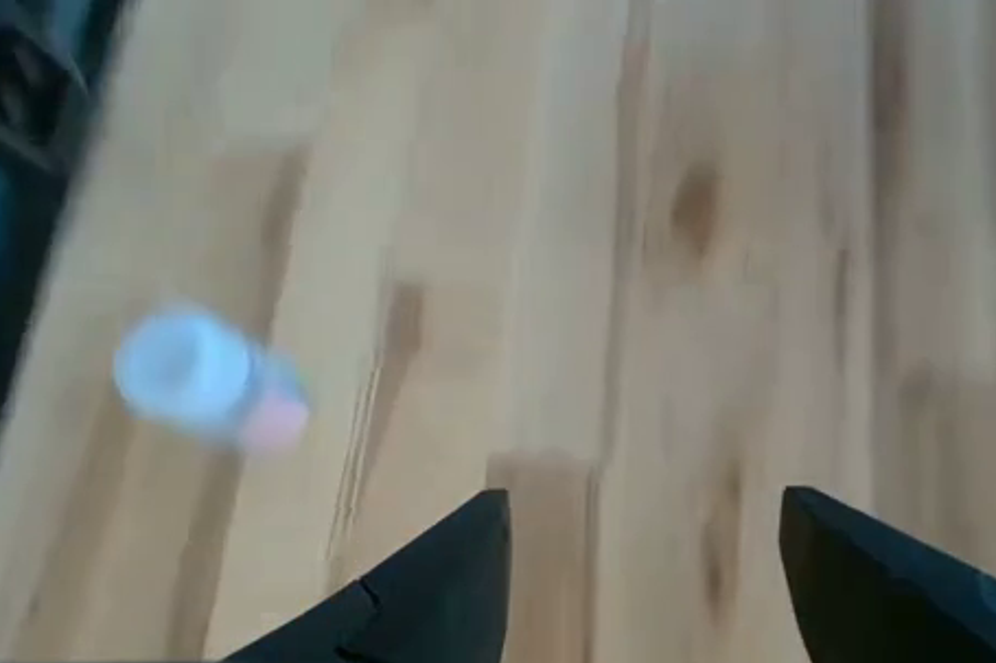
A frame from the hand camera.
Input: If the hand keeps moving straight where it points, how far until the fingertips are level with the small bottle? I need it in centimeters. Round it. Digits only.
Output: 9
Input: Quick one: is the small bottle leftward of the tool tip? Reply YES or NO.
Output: YES
